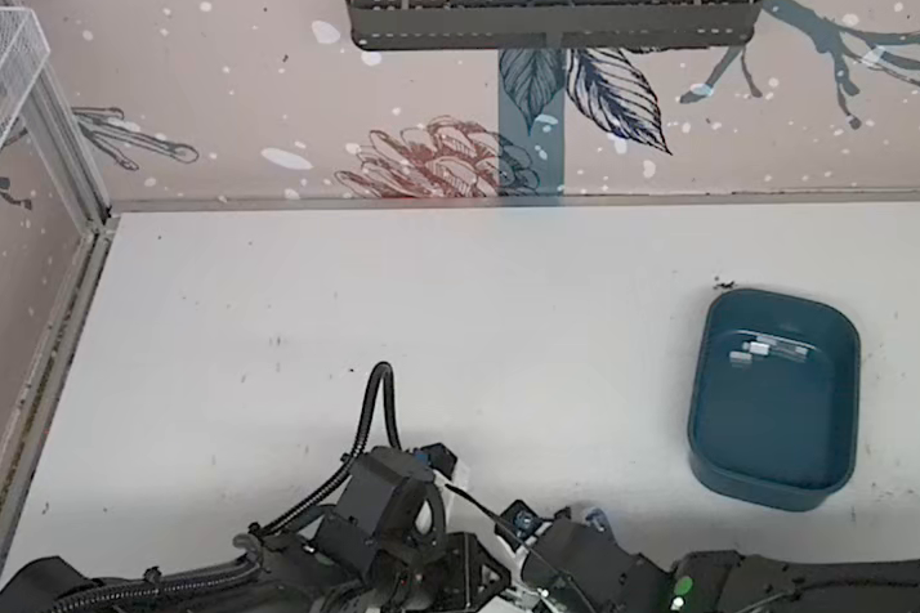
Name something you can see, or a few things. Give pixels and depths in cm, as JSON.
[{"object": "teal plastic tray", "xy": [775, 377], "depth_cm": 106.0}]
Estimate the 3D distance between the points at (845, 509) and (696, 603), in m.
0.388
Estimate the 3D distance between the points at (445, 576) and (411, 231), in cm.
55.8
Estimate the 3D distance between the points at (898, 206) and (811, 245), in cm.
13.9
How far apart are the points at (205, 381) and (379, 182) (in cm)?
35.8
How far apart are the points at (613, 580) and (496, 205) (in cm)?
69.4
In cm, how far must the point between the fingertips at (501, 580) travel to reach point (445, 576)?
10.8
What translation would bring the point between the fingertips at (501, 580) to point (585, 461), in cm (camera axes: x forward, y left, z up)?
10.4, -8.9, 9.2
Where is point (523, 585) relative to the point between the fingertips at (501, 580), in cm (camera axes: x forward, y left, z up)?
-19.1, -1.4, 5.7
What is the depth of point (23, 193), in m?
1.130
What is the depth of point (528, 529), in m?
0.765
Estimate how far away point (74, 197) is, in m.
1.231
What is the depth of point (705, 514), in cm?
93.4
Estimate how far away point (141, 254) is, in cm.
120.2
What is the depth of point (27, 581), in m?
0.481
